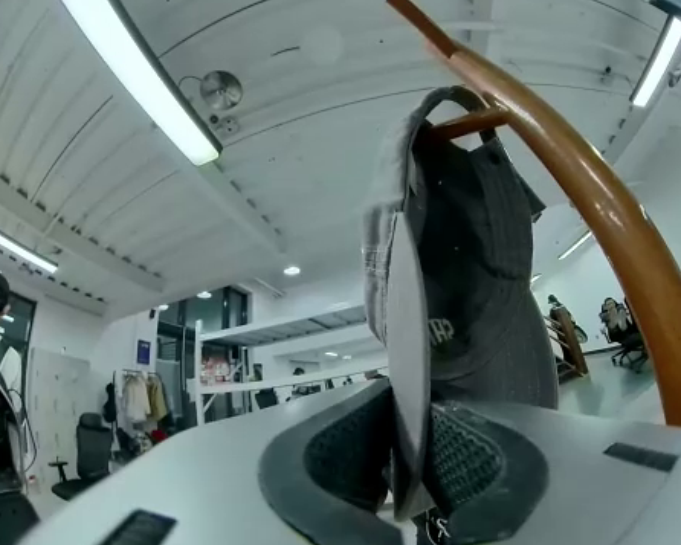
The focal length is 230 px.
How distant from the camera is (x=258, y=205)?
2081mm

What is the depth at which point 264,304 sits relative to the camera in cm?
755.3

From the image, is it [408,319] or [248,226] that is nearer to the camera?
[408,319]

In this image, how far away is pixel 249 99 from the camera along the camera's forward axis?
1214 mm

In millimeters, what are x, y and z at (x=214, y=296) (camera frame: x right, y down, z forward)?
(-3656, 698, 6534)

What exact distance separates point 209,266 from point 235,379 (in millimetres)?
1428

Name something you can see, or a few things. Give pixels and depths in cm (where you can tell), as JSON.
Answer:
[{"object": "coat stand", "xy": [623, 246]}, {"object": "grey cap", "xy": [478, 270], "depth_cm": 14.5}]

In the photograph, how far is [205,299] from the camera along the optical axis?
6.184 meters

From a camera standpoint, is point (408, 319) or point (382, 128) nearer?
point (408, 319)

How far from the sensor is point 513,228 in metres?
0.137

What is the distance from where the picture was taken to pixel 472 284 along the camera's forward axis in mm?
145

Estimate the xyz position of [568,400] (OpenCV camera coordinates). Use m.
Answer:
(3.150, 1.927, 2.051)

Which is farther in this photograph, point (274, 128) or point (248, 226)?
point (248, 226)

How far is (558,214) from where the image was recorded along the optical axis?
9.559 feet

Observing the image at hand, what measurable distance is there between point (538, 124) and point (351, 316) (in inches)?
73.27

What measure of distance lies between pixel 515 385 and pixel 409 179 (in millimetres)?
151

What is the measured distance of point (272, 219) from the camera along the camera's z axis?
7.482 ft

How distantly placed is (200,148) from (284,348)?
24.803 ft
